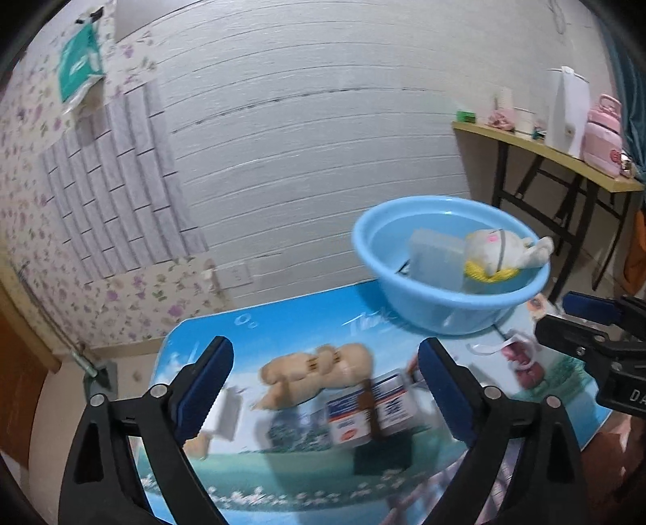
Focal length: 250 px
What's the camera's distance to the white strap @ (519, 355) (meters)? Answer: 0.211
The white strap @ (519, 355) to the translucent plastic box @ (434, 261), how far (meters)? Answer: 0.164
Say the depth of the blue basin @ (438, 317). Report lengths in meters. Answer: 0.231
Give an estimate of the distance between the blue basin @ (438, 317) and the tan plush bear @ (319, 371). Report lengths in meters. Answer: 0.130
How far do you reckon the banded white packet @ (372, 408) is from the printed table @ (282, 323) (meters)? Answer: 0.179
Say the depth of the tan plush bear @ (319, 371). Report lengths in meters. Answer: 0.208
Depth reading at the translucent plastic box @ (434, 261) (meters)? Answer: 0.223
